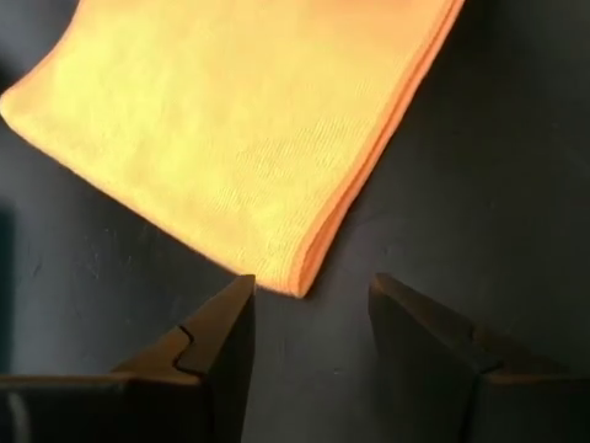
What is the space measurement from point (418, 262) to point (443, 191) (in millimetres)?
33

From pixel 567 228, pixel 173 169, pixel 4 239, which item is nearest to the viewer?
pixel 567 228

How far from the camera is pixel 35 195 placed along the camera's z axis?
28.8cm

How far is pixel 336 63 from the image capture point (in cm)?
21.0

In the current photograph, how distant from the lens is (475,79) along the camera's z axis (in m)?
0.187

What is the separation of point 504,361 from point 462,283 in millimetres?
99

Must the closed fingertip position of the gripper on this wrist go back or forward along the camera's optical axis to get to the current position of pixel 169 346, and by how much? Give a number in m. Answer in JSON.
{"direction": "back", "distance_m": 0.044}

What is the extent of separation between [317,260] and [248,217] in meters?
0.043

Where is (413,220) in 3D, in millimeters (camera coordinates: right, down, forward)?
(51, 0, 173)

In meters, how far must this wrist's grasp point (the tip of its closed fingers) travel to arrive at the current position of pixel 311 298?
0.069

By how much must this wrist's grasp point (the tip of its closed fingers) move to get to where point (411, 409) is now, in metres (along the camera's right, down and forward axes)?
(0.019, 0.019, -0.026)

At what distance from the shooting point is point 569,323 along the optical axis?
0.452ft

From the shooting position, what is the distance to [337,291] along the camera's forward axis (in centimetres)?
17.4

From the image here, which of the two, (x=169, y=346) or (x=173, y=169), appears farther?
(x=173, y=169)

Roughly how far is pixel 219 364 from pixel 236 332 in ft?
0.040

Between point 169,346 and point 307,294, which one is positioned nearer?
point 169,346

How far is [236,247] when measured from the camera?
0.634ft

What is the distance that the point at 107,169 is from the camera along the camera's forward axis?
0.246 meters

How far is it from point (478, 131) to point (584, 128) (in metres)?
0.038

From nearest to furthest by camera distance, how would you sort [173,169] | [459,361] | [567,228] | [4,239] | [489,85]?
[459,361] → [567,228] → [489,85] → [173,169] → [4,239]

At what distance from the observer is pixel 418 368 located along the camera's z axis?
0.079 metres

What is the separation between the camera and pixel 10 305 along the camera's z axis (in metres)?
0.251

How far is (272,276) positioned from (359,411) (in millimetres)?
65

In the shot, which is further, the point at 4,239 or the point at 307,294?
the point at 4,239

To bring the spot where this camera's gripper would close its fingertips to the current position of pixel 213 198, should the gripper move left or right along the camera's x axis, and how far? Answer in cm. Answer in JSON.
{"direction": "left", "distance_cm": 4.9}

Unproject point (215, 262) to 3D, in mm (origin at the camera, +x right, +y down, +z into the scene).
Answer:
(-41, 21, 204)

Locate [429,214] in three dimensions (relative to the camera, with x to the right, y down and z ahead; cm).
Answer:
(5.7, -0.3, 17.1)
